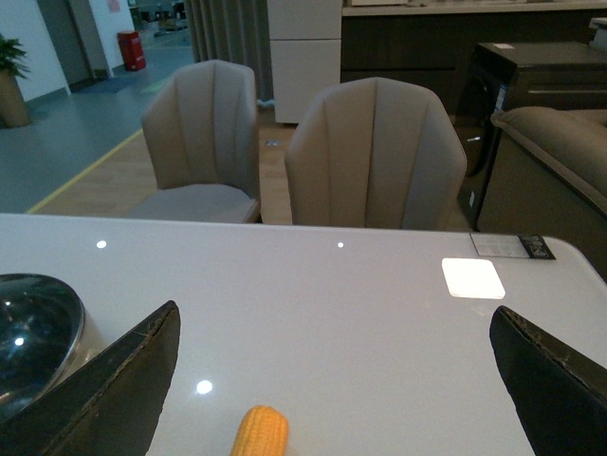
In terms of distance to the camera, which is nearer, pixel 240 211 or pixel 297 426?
pixel 297 426

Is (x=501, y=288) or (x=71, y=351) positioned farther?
(x=501, y=288)

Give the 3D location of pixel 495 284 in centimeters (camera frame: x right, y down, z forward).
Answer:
(33.0, 8.9, 64.5)

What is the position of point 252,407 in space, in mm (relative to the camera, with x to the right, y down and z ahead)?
(-61, 209, 451)

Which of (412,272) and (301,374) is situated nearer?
(301,374)

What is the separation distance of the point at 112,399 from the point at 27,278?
46.4 cm

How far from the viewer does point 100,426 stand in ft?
0.219

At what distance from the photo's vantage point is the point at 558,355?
78mm

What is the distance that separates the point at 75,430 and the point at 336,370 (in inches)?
18.74

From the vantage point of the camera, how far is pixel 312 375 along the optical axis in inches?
19.56

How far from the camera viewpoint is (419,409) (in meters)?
0.454

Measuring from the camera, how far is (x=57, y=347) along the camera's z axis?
453 mm

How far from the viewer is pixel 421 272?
2.217 ft

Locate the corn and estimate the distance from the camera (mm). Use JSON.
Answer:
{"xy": [261, 432], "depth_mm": 380}

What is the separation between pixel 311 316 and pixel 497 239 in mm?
428

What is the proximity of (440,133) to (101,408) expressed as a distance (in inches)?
38.84

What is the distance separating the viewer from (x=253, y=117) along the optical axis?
49.88 inches

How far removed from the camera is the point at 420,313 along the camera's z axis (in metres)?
0.595
